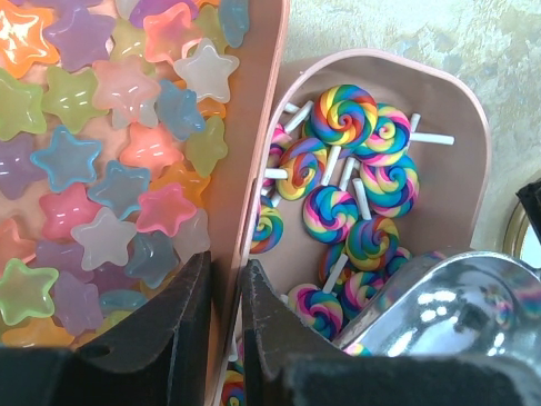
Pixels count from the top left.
| d(the scoop seen at [469, 310], point [272, 221]) | 8.0 centimetres |
| depth separation point [186, 362] to point [272, 221] | 9.3 centimetres |
| nearest pick (point [418, 107], point [164, 299]) | point [164, 299] |
| 3D distance between point [164, 299] and point [93, 190] | 5.8 centimetres |
| the scoop seen at [469, 310] depth value | 16.2 centimetres |
